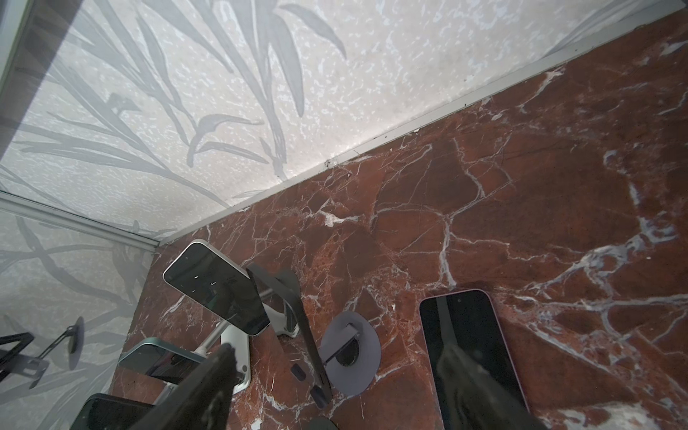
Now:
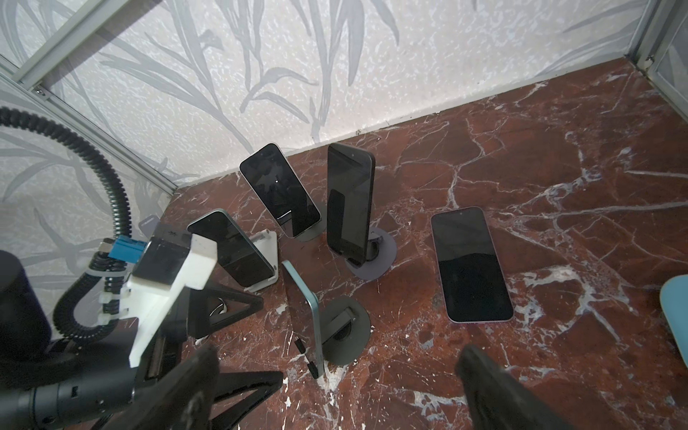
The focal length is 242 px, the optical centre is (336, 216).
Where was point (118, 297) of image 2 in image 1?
out of view
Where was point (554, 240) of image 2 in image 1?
[608, 352]
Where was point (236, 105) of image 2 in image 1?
[181, 161]
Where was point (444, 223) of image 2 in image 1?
[435, 317]
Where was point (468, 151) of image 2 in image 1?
[461, 190]
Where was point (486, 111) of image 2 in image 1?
[480, 124]
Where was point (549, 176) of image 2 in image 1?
[585, 232]
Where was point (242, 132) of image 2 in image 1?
[200, 184]
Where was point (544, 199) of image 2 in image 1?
[583, 273]
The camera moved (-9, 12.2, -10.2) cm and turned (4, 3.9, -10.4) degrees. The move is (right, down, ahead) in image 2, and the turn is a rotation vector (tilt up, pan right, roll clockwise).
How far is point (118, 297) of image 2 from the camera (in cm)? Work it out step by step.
In image 1: out of view, so can't triangulate
Estimated depth ≈ 16.8 cm
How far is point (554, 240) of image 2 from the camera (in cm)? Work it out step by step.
In image 1: (608, 352)
Lens distortion: small, but non-square pixels can throw off triangulation
Estimated depth ≈ 29.8 cm
